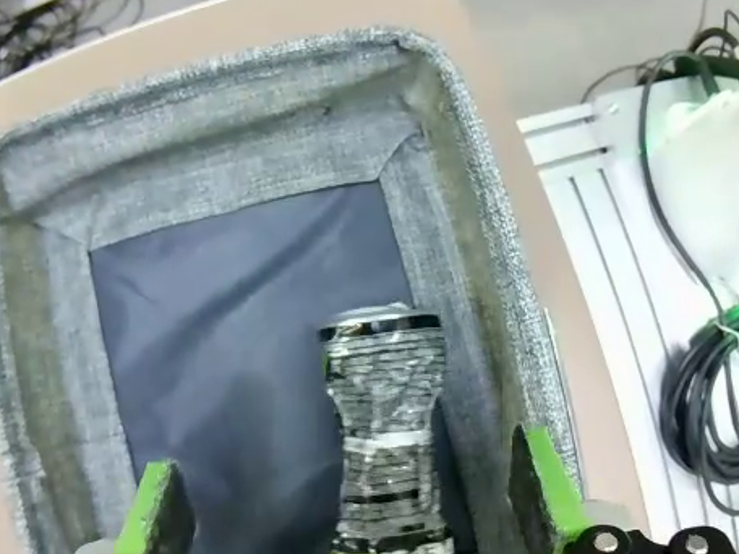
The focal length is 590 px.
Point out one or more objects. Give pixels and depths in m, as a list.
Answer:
- basket (31, 232): 0.266 m

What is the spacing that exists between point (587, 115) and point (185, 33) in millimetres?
342

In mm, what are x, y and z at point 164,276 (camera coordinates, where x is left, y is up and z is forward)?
(106, 1, 291)

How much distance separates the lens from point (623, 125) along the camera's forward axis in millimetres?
477

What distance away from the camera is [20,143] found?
22.8cm

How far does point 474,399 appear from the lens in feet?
0.944

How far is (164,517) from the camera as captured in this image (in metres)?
0.114

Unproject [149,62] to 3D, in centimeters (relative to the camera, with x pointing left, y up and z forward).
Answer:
(12.9, 13.1, 32.1)

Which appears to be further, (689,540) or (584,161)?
(584,161)

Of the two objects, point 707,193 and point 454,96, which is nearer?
point 454,96

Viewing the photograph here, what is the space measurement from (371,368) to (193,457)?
108 millimetres

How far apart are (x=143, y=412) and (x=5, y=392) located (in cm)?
8.0

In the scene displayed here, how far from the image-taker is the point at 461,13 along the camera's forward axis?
34.0 cm

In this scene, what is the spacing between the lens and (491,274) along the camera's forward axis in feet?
0.805

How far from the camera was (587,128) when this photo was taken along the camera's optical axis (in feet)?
1.581

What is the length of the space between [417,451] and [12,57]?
1.510 metres

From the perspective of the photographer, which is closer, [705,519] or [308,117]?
[308,117]

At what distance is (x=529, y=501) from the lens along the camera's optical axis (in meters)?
0.120
